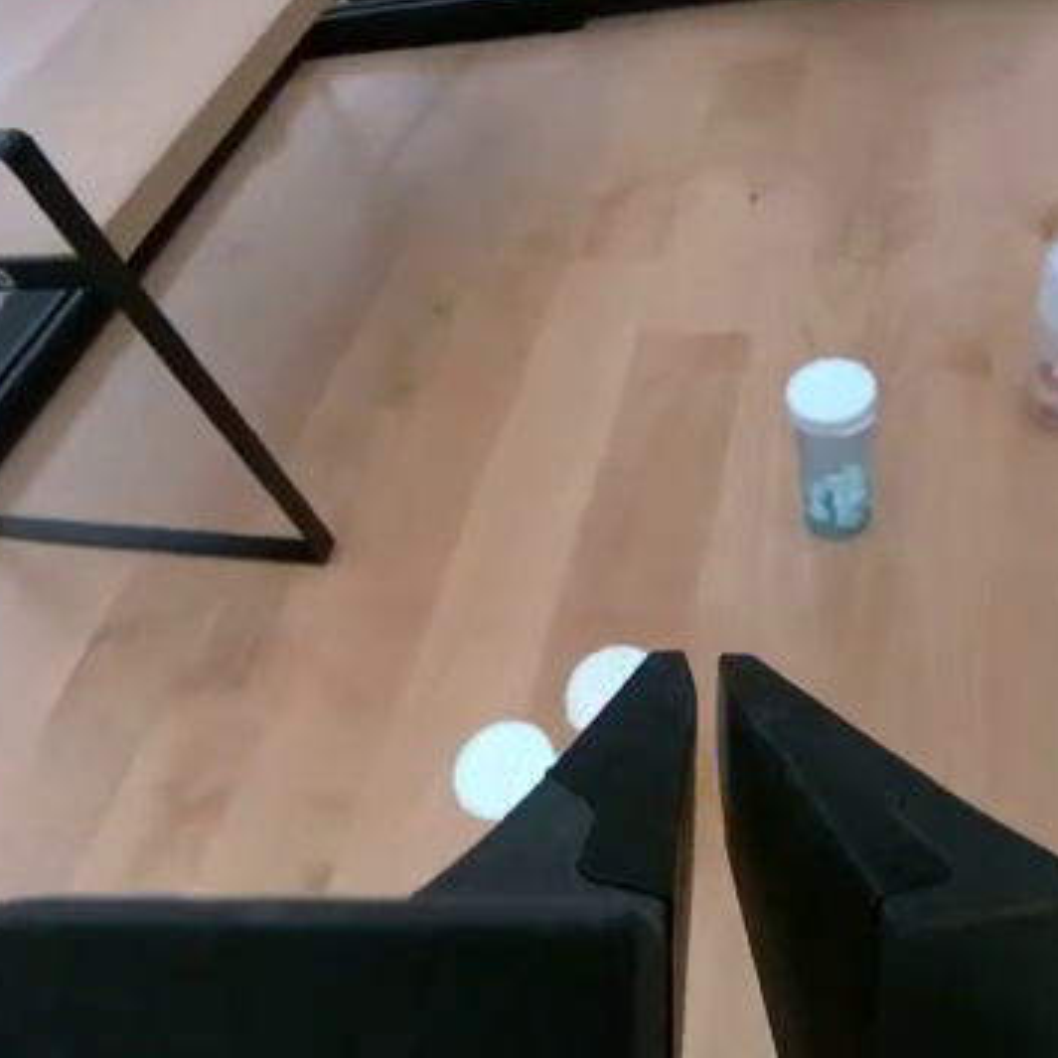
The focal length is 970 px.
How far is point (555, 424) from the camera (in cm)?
39.0
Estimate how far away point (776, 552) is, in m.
0.329
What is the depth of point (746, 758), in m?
0.085
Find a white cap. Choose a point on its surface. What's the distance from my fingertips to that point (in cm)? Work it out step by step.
Where the fingertips would meet: at (695, 701), depth ≈ 11.0 cm
White cap: at (832, 385), depth ≈ 28.6 cm
Ahead = object depth - fingertip depth = 28.6 - 11.0 = 17.6 cm
Right of the fingertips ≈ 5.7 cm
Down from the fingertips ≈ -6.3 cm
Straight-line distance = sqrt(ahead^2 + right^2 + down^2) = sqrt(17.6^2 + 5.7^2 + (-6.3)^2) = 19.5 cm
